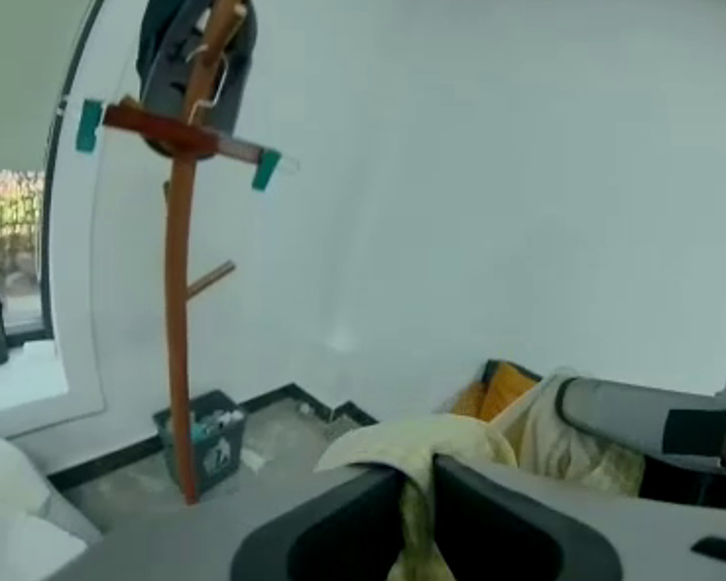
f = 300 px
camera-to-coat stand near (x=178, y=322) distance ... 16.7 inches.
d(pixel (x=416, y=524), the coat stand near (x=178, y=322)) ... 17.8 inches.
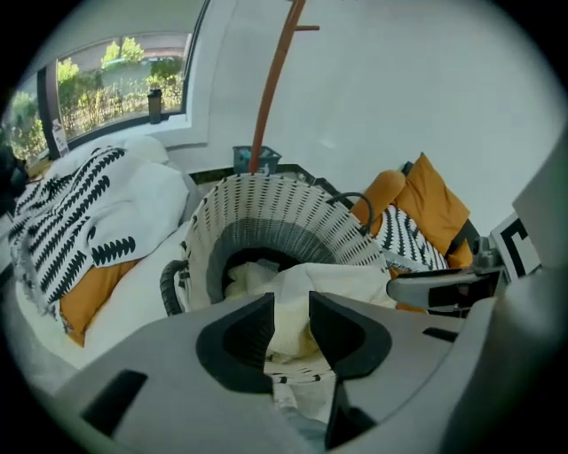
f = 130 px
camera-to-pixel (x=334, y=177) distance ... 45.6 inches.
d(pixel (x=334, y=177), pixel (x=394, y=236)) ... 34.8 inches.
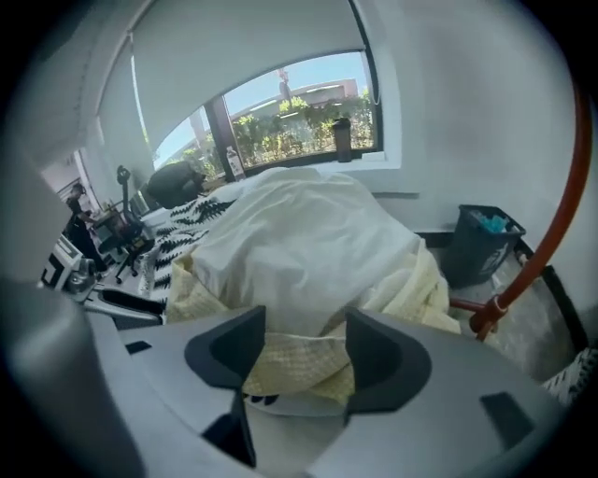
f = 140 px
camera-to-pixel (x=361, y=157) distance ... 24.7 inches.
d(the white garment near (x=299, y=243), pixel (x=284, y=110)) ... 33.9 inches.
